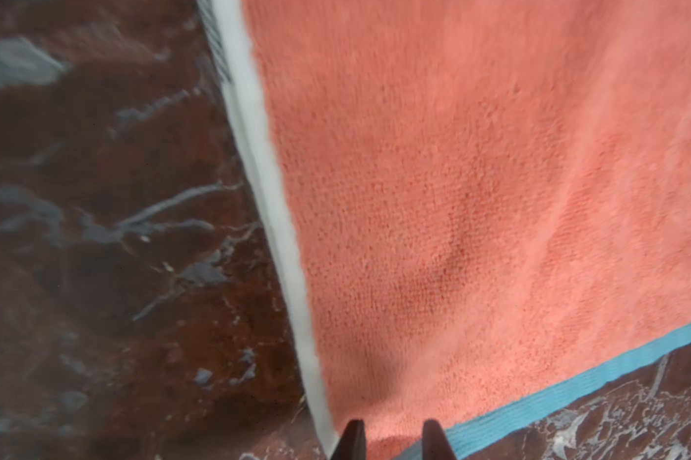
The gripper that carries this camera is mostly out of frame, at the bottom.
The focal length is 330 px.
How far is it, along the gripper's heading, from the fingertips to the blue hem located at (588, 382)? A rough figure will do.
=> 5 centimeters.
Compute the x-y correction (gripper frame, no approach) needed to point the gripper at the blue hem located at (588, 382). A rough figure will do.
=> Right 9 centimeters; down 3 centimeters.
